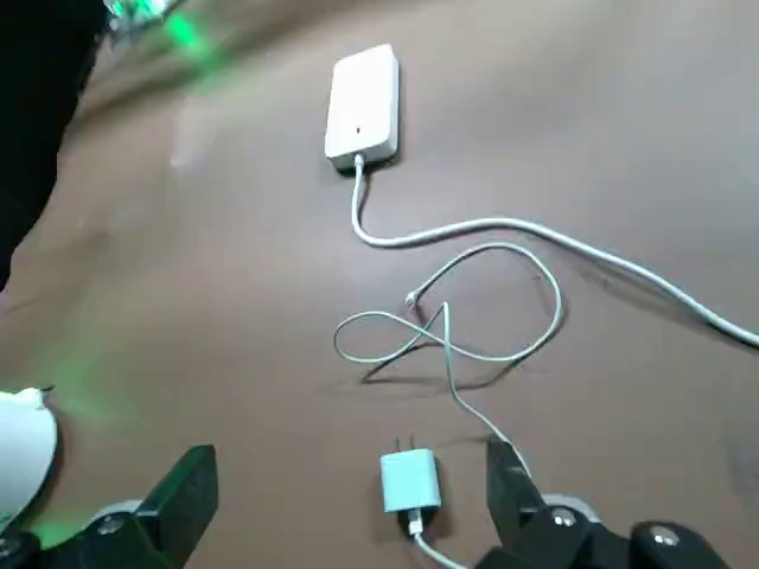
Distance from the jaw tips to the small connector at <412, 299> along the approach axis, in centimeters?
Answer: 30.3 centimeters.
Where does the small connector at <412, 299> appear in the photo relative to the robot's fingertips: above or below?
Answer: Above.
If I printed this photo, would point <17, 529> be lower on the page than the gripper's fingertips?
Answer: Yes.
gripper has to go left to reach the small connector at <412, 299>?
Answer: No.
